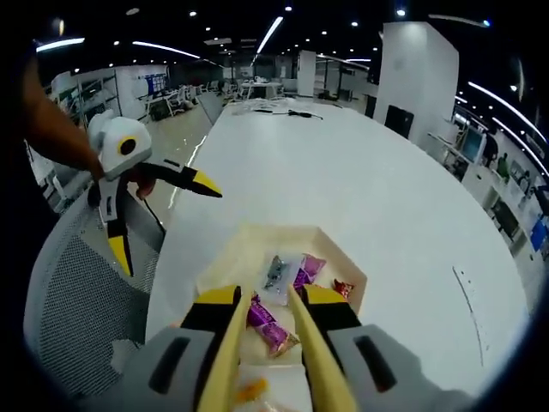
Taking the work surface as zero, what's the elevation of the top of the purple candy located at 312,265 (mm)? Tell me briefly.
It reaches 26 mm.

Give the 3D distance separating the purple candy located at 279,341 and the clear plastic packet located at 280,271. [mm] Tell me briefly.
Looks like 94 mm.

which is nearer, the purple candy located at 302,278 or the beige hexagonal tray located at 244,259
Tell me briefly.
Should be the purple candy.

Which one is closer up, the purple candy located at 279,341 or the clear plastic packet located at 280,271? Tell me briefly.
Going with the purple candy.

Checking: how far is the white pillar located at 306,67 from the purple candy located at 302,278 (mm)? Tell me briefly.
It's about 6296 mm.

